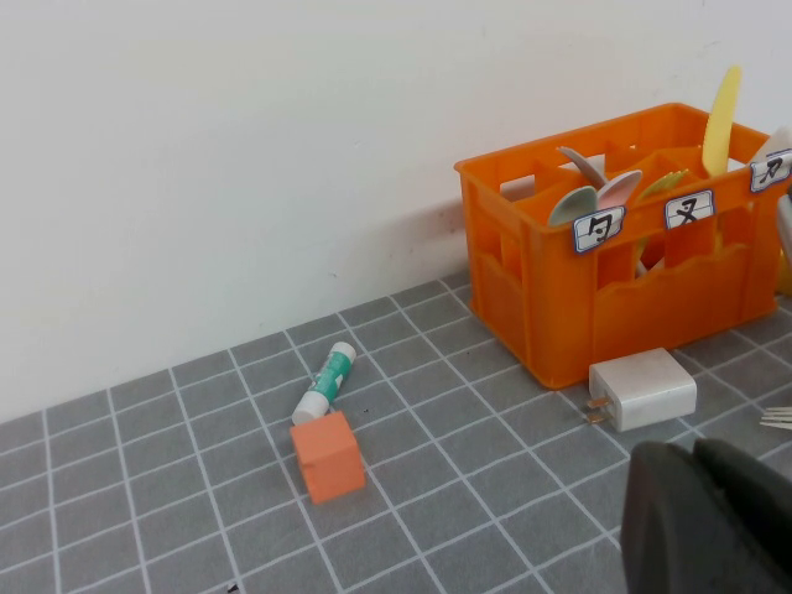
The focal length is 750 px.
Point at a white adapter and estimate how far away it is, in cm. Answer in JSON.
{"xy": [644, 387], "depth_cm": 48.7}
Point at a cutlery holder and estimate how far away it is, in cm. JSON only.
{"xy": [632, 248], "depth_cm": 51.0}
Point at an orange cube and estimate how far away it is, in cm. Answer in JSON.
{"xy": [328, 456], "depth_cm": 45.9}
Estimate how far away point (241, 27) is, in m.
0.523
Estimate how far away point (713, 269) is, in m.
0.534
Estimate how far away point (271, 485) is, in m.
0.492
